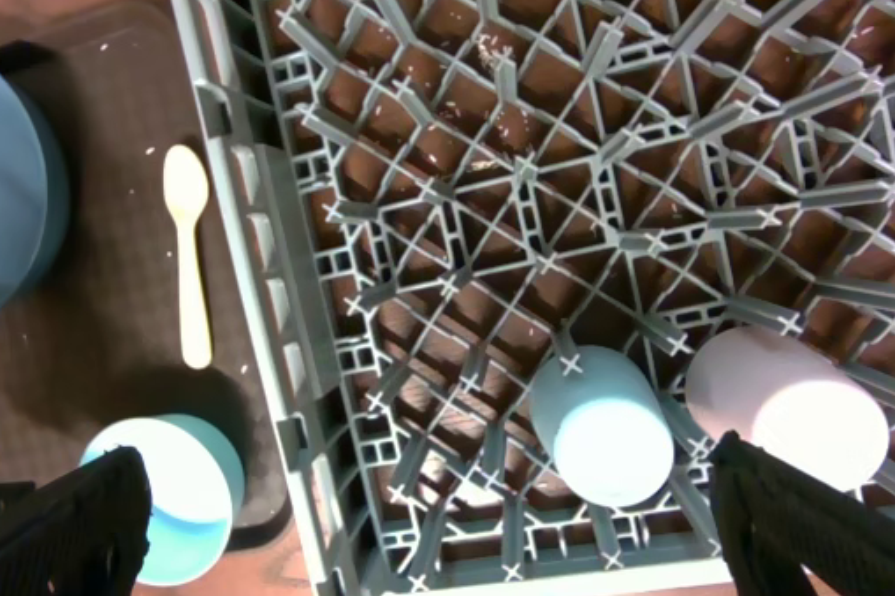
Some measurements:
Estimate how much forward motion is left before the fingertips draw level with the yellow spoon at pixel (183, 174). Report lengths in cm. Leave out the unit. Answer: 32.9
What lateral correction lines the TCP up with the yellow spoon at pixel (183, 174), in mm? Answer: 170 left
